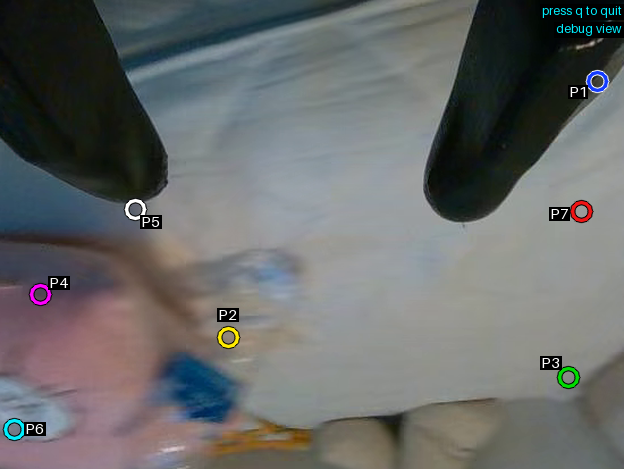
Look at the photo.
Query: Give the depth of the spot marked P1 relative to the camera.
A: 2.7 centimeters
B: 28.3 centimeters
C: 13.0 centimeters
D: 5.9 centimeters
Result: D: 5.9 centimeters
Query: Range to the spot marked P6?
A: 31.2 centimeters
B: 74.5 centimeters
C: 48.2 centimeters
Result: A: 31.2 centimeters
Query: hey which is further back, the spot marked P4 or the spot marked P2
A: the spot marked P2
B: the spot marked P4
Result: A: the spot marked P2
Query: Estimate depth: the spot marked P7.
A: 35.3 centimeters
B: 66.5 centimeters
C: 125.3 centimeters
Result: A: 35.3 centimeters
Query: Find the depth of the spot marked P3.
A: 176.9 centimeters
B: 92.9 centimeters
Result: B: 92.9 centimeters
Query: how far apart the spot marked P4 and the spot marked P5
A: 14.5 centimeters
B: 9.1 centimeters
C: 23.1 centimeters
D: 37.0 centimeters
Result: B: 9.1 centimeters
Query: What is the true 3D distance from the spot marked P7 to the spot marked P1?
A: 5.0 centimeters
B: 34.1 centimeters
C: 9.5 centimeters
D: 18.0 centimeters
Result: B: 34.1 centimeters
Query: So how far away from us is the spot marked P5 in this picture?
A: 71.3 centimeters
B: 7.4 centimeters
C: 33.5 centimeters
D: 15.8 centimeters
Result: C: 33.5 centimeters
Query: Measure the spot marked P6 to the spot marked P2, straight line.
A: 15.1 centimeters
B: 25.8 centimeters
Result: A: 15.1 centimeters
